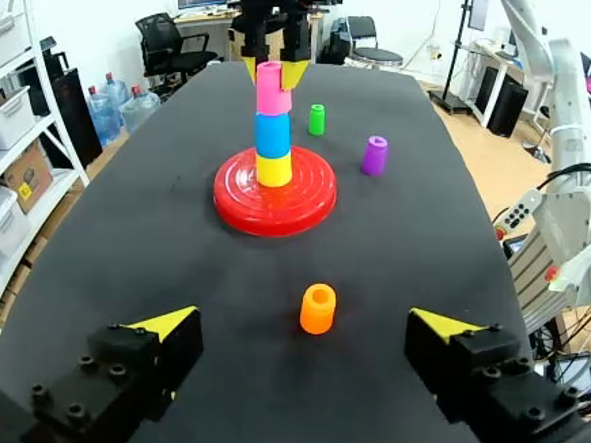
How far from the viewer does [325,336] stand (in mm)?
265

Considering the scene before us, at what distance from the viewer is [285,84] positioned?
27.3 cm

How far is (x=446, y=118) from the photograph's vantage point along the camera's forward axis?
6.325 feet

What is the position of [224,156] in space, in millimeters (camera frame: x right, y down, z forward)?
(-119, -108, 463)

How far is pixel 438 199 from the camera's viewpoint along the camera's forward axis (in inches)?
15.85

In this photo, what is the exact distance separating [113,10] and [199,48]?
2.985 ft

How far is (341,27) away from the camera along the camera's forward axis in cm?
200.3

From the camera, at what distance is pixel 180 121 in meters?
0.553

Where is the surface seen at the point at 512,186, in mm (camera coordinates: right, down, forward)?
(1360, -201, 1407)

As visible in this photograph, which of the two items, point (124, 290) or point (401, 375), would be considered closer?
point (401, 375)

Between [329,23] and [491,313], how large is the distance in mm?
2641

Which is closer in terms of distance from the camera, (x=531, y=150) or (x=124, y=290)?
(x=124, y=290)

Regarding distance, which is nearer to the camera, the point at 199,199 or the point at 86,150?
the point at 199,199

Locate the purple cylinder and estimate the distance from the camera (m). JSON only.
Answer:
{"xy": [374, 155], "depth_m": 0.415}

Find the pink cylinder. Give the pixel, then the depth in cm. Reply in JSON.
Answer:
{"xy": [269, 89], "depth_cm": 28.2}

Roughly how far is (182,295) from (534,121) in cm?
322.7

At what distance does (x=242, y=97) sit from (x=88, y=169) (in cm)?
156.2

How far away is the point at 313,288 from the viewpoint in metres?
0.243

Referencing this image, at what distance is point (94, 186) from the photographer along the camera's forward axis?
0.410m
